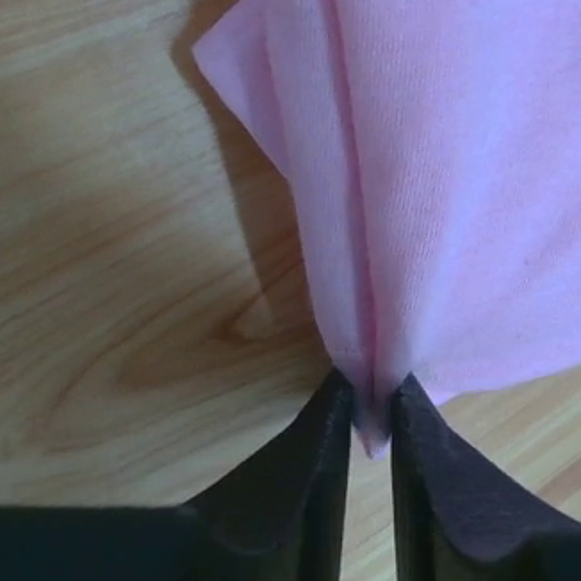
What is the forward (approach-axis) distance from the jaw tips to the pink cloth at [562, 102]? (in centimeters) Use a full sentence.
Along the tool axis, the pink cloth sits beyond the tool tip by 2.8 cm.
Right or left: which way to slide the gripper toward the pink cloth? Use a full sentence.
Horizontally, the pink cloth is offset from the gripper to the right.
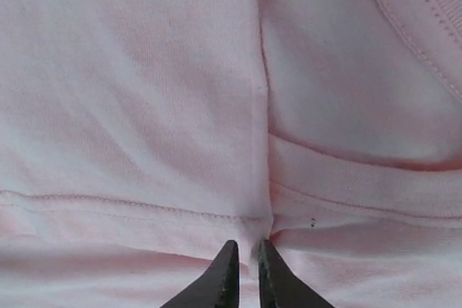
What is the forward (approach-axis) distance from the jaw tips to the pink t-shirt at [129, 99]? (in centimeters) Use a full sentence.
Along the tool axis, the pink t-shirt sits beyond the tool tip by 2.7 cm.
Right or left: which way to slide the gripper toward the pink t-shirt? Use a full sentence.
Horizontally, the pink t-shirt is offset from the gripper to the left.
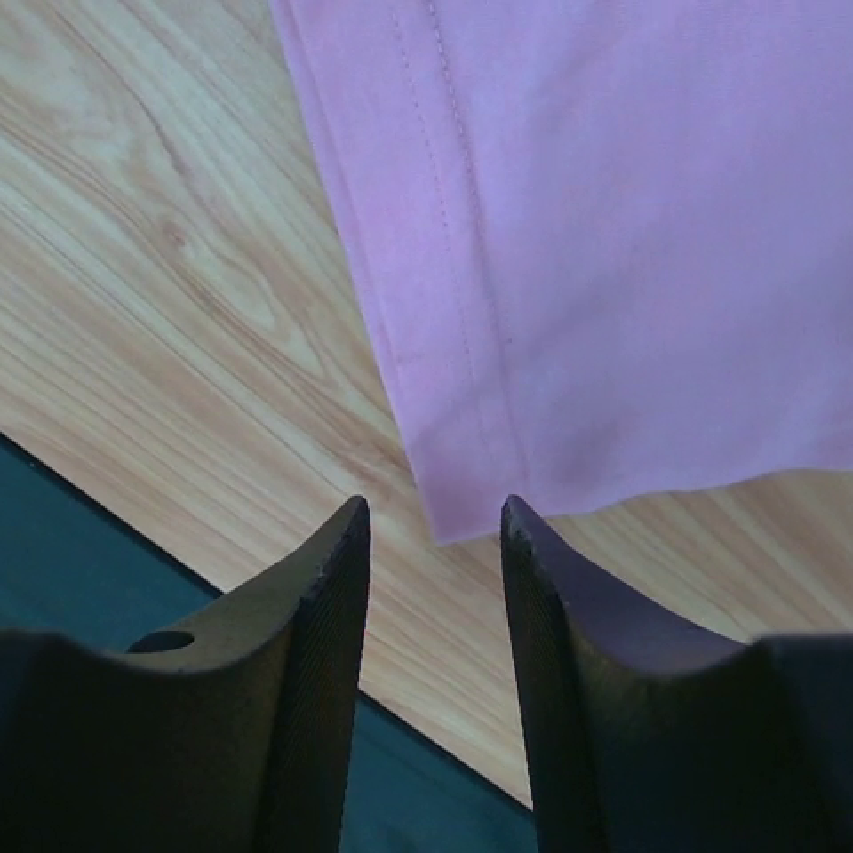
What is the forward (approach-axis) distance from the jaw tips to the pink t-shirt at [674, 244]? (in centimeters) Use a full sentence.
Along the tool axis, the pink t-shirt sits beyond the tool tip by 3.1 cm.
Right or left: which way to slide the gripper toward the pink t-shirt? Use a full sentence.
Horizontally, the pink t-shirt is offset from the gripper to the right.
